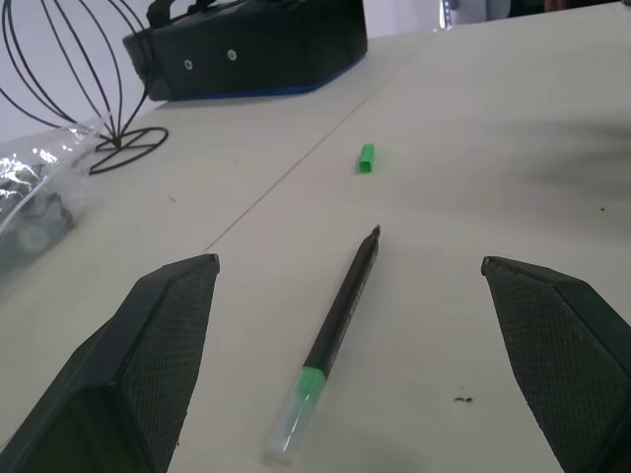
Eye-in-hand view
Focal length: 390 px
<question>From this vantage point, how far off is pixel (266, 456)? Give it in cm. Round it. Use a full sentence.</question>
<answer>Pixel (266, 456) sits 14 centimeters from the camera.</answer>
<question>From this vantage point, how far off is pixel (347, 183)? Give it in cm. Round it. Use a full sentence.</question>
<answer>Pixel (347, 183) sits 29 centimeters from the camera.</answer>
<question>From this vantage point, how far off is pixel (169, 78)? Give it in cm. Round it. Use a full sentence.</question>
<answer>Pixel (169, 78) sits 61 centimeters from the camera.</answer>
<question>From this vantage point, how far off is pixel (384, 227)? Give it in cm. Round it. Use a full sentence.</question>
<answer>Pixel (384, 227) sits 24 centimeters from the camera.</answer>
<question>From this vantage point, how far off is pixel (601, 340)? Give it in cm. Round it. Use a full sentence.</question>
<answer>Pixel (601, 340) sits 6 centimeters from the camera.</answer>
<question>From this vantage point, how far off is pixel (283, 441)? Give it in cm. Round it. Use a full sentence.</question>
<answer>Pixel (283, 441) sits 15 centimeters from the camera.</answer>
